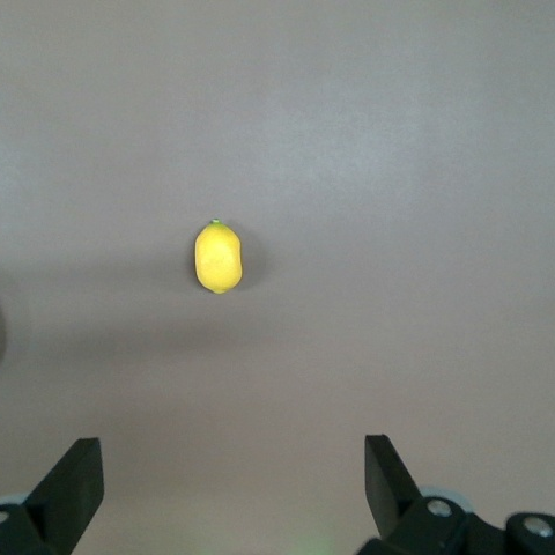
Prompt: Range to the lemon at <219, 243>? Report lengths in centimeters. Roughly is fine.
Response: 54 cm

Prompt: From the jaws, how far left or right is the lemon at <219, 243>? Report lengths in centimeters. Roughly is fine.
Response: left: 4 cm

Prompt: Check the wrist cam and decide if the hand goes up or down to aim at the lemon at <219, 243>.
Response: up

